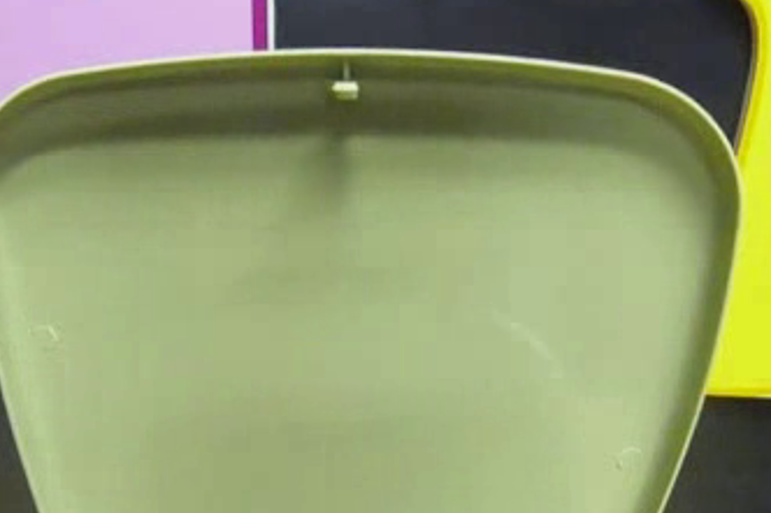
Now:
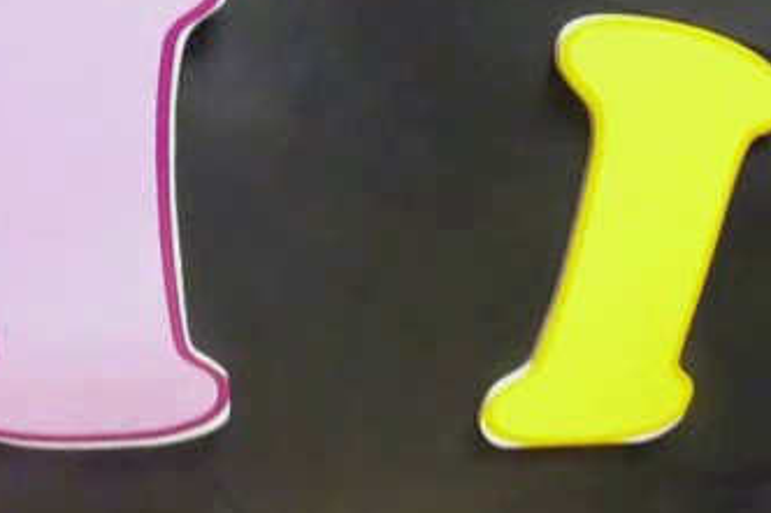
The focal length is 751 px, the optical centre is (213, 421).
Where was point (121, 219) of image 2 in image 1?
hidden
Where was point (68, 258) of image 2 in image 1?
hidden
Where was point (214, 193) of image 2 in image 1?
hidden
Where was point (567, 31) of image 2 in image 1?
out of view
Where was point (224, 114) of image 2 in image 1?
out of view
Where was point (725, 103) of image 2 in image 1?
out of view
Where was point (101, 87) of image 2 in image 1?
out of view
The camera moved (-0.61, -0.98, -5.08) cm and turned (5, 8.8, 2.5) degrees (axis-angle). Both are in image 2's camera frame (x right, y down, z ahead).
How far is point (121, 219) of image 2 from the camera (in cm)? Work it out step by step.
In image 1: hidden, so can't triangulate
Estimated depth ≈ 33.5 cm
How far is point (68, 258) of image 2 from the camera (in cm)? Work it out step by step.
In image 1: hidden, so can't triangulate
Estimated depth ≈ 34.3 cm
